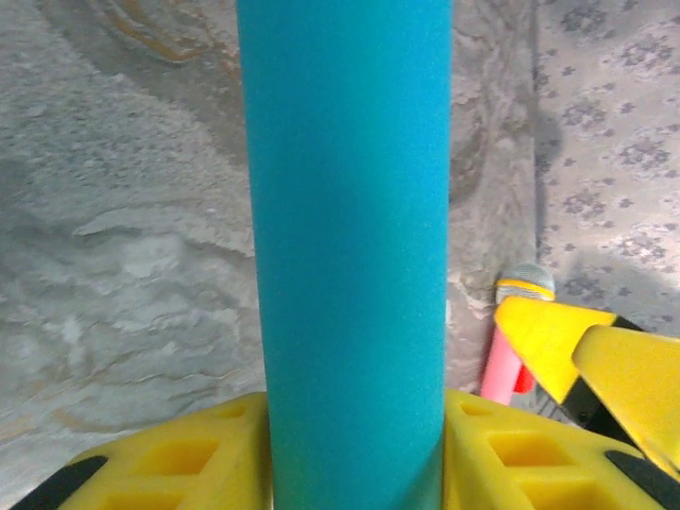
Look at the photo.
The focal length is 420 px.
* **sensor-to-surface at column 398, row 66 distance:** 0.054 m
* **the surface at column 240, row 237/the surface at column 150, row 284 farther from lens:** the surface at column 240, row 237
* **the surface at column 610, row 261 camera distance:** 0.524 m
* **estimated depth of the surface at column 609, row 413:** 0.212 m
* **Euclidean the surface at column 176, row 311–the surface at column 398, row 66:** 0.144 m
